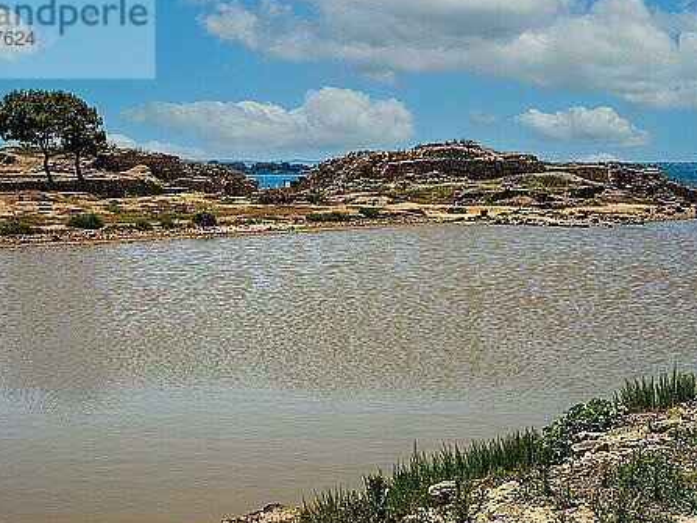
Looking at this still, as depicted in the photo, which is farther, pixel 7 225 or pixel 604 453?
pixel 7 225

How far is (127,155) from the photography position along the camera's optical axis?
57.7 meters

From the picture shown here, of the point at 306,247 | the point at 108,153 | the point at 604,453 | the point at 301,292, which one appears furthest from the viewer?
the point at 108,153

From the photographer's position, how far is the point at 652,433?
28.5 feet

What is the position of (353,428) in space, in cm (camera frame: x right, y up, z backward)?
(5, -184, -1024)

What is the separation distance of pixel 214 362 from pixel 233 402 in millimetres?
2483

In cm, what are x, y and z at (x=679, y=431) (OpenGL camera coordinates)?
(307, -158, -849)

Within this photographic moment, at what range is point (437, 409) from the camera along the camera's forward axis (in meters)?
10.9

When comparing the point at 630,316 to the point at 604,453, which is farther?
the point at 630,316

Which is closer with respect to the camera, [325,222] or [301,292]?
[301,292]

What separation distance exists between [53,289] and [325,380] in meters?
12.2

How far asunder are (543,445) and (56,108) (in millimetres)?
44723

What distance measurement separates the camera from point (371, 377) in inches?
501

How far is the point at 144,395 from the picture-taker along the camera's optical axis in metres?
12.1

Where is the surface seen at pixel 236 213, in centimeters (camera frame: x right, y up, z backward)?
(-518, 223, -4327)

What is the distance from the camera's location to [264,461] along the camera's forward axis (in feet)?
30.3

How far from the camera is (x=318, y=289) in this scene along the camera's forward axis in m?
22.1

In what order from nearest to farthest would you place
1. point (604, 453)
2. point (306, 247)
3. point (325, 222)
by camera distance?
point (604, 453) < point (306, 247) < point (325, 222)

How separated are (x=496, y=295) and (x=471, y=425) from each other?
35.3ft

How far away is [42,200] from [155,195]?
25.4ft

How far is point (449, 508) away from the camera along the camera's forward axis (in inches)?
282

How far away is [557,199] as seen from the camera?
51299 millimetres

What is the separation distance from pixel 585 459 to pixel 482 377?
4.55 m
